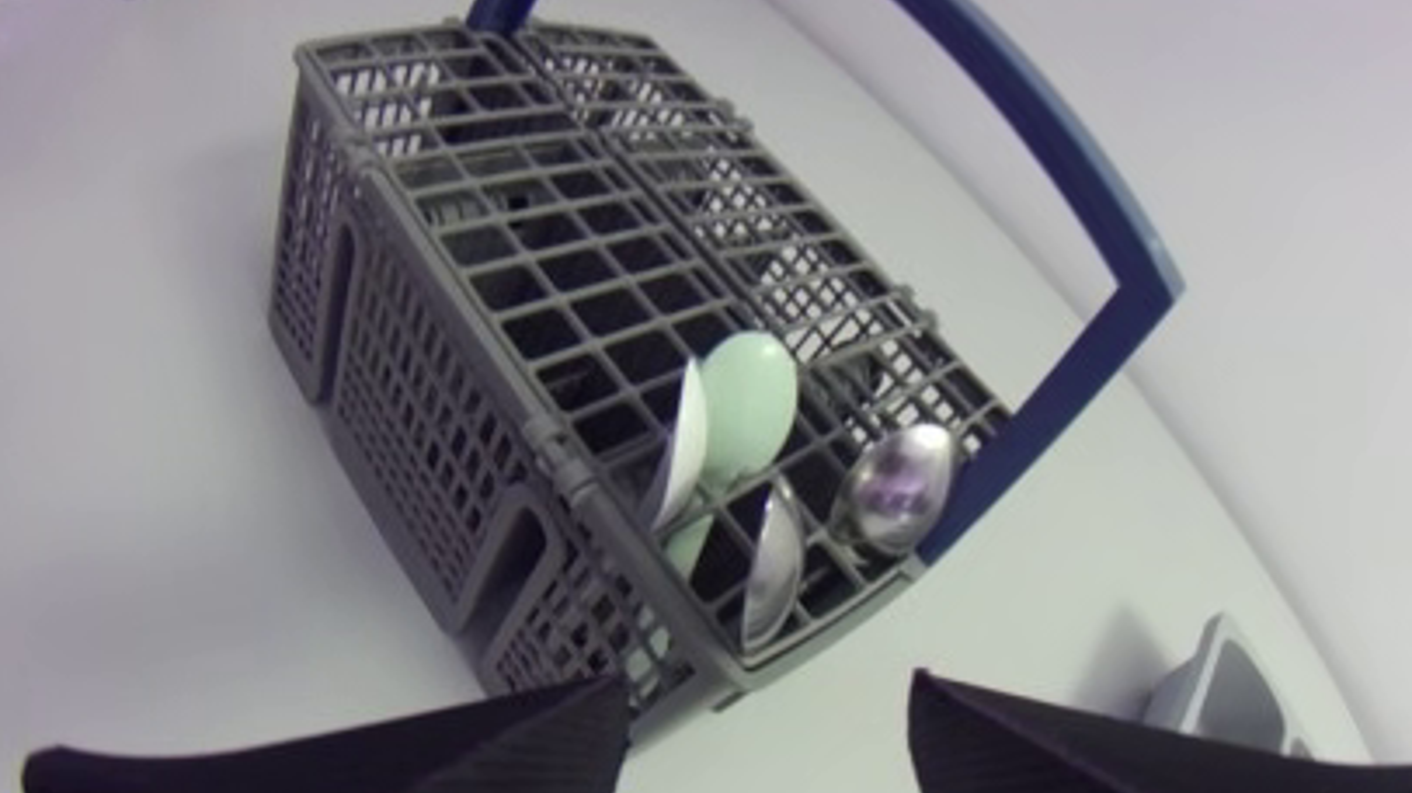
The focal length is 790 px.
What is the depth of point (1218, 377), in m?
0.626
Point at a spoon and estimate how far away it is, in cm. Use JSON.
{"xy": [899, 478], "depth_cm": 16.8}
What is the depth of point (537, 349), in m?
0.168
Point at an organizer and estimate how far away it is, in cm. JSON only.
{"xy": [551, 227], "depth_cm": 19.1}
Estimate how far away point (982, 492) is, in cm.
17.4
